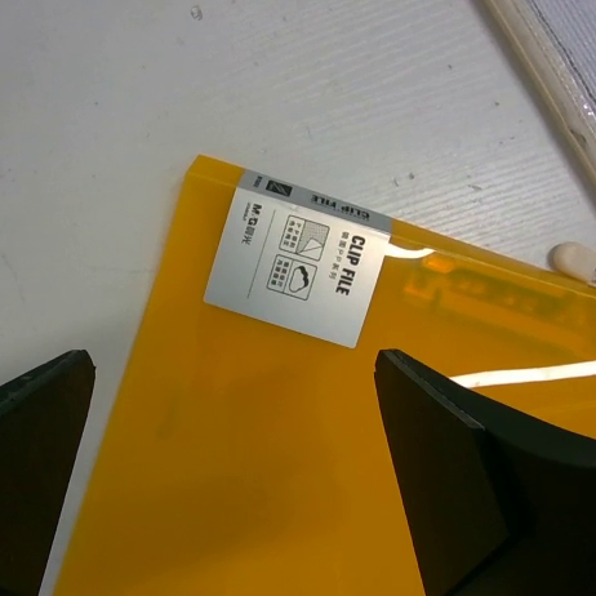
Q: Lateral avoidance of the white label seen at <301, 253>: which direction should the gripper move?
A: left
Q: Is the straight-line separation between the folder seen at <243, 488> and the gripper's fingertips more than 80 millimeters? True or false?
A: true
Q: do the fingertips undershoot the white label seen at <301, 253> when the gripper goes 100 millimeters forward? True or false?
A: false
